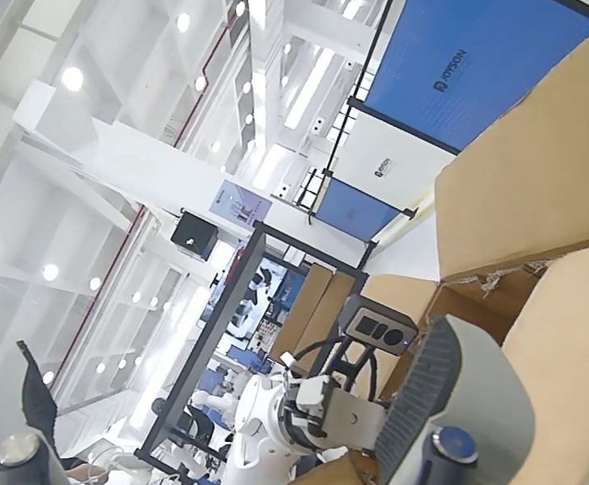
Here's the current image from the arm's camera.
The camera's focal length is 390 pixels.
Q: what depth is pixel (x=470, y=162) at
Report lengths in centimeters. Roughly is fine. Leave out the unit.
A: 41
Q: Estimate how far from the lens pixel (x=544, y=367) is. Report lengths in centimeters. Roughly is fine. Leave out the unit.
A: 25
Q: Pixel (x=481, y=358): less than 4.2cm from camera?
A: no
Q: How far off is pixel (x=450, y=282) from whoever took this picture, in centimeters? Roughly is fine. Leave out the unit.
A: 47
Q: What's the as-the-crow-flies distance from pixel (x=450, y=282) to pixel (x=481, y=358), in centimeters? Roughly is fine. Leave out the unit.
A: 41
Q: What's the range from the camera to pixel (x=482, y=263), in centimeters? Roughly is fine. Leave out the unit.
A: 40
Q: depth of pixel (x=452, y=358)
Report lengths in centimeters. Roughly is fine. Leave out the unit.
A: 9
